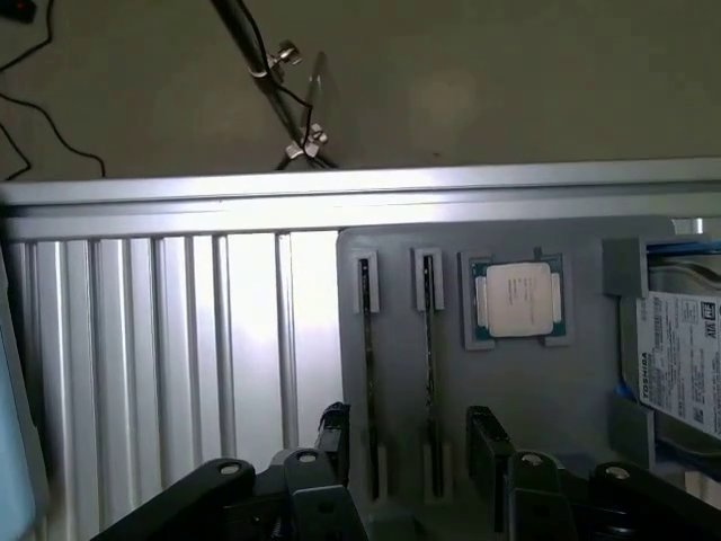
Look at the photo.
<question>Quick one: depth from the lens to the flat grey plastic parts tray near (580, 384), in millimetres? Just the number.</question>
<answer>265</answer>
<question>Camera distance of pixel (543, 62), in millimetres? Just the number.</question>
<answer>1105</answer>
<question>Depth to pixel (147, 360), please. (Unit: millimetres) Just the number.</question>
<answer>272</answer>
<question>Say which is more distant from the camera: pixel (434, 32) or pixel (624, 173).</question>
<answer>pixel (434, 32)</answer>
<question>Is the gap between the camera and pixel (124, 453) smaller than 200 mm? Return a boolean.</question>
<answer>false</answer>
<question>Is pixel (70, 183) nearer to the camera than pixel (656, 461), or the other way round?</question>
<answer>pixel (656, 461)</answer>
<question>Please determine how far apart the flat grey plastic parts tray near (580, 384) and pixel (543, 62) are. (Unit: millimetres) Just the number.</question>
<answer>1084</answer>
